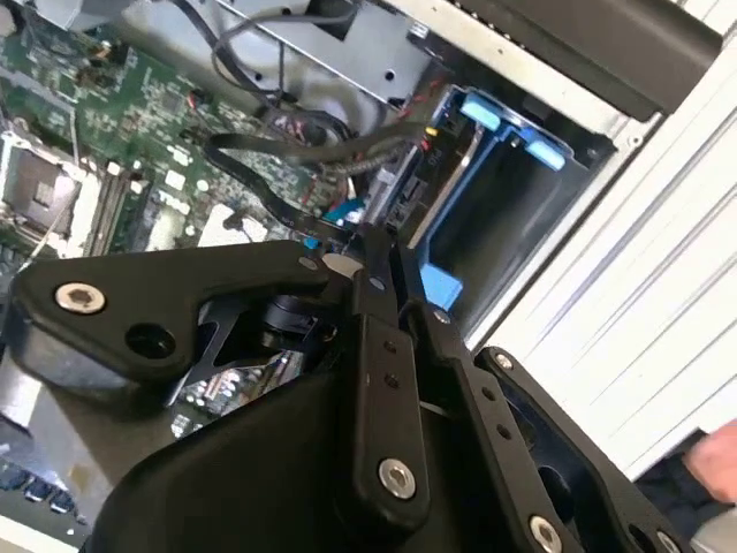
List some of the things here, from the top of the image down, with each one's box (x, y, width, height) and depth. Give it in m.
1. black cable: [169, 0, 111, 104], 0.329 m
2. black cable: [211, 5, 147, 76], 0.242 m
3. green motherboard: [0, 16, 333, 239], 0.344 m
4. black cable: [261, 106, 93, 36], 0.321 m

